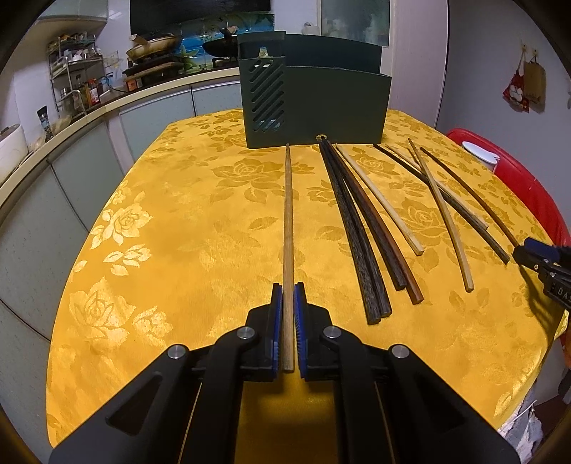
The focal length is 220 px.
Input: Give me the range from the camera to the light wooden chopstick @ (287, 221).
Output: 17.7 cm
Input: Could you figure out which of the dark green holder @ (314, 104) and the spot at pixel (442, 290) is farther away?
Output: the dark green holder @ (314, 104)
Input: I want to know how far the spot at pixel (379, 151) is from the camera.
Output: 28.4 cm
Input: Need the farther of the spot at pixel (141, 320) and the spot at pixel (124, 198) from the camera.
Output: the spot at pixel (124, 198)
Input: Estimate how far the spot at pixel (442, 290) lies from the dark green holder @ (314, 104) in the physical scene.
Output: 25.7 cm
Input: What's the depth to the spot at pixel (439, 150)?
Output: 31.3 cm
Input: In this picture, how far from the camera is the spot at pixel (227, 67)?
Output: 75.8 cm
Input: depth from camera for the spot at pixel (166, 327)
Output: 11.3 cm
